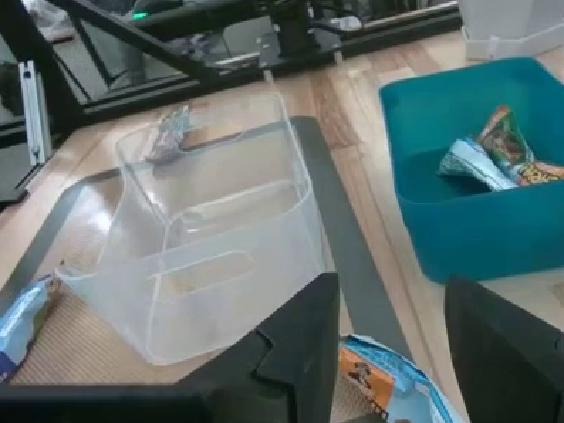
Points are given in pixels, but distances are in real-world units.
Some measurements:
**How far would I have to move to get from the spot at <431, 168> to the spot at <296, 385> in a straight line? A rough figure will do. Answer in a sentence.**
The 3D distance between the spot at <431, 168> and the spot at <296, 385> comes to 342 millimetres.

**How far apart are the spot at <16, 239> and the spot at <341, 284> in real space, point to point? A rough figure will do. Answer in a sentence.**
A straight line from the spot at <16, 239> to the spot at <341, 284> would be 359 millimetres long.

**How far away from the viewer does the spot at <95, 379> sit? A rough figure will do. Answer in a sentence.**
Looking through the camera, the spot at <95, 379> is about 295 millimetres away.

**Depth reading at the spot at <262, 146>? A rough figure will do. Answer in a sentence.**
Relative to the camera, the spot at <262, 146> sits at a depth of 463 millimetres.

**distance from camera to the spot at <431, 168>? A rough figure will do. Answer in a sentence.**
The z-distance from the camera to the spot at <431, 168> is 375 millimetres.

**What's the camera's distance to the spot at <16, 239>? A rough figure will do. Answer in a sentence.**
Seen from the camera, the spot at <16, 239> lies at a depth of 498 millimetres.

